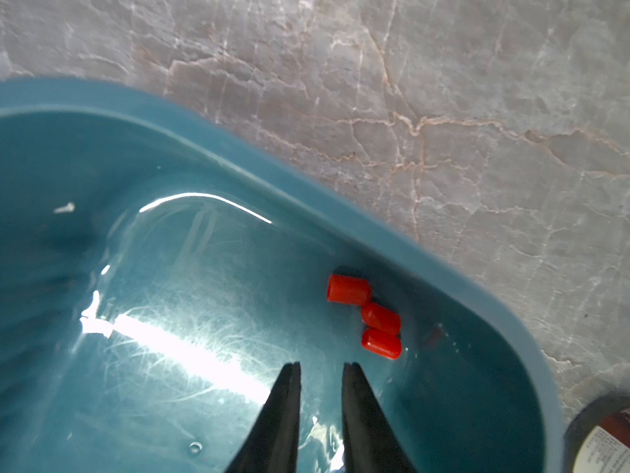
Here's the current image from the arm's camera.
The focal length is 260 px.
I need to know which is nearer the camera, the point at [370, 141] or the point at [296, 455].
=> That's the point at [296, 455].
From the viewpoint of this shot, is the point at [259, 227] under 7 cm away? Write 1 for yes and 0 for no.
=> 0
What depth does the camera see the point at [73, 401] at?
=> 11.8 cm.
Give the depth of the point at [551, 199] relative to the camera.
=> It's about 12.7 cm away.
